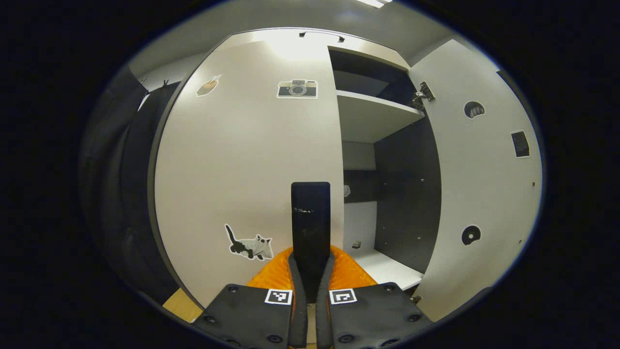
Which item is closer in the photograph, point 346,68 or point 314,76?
point 314,76

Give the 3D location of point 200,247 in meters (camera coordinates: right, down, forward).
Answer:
(-0.141, 0.105, 0.146)

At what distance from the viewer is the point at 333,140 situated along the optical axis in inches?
7.24

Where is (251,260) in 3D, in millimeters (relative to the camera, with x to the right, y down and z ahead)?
(-70, 116, 154)

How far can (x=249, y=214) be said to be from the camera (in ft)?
0.53

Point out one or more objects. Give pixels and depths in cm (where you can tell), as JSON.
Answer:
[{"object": "cloth wall", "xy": [121, 194]}, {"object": "shoe cabinet", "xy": [315, 41]}, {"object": "shelf", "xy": [373, 114], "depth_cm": 31.8}]

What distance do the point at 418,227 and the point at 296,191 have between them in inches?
14.26

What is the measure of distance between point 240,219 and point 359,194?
421mm

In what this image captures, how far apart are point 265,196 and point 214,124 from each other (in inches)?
5.03

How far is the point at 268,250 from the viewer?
15.9cm

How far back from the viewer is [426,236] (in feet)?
0.87

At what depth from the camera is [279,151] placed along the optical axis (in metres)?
0.17

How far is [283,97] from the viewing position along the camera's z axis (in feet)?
0.61

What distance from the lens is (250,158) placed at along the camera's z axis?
16.9 centimetres

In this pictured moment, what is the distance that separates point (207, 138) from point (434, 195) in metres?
0.43

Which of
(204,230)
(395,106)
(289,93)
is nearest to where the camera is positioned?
(204,230)

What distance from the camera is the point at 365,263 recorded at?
0.39 meters

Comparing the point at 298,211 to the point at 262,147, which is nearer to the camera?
the point at 298,211
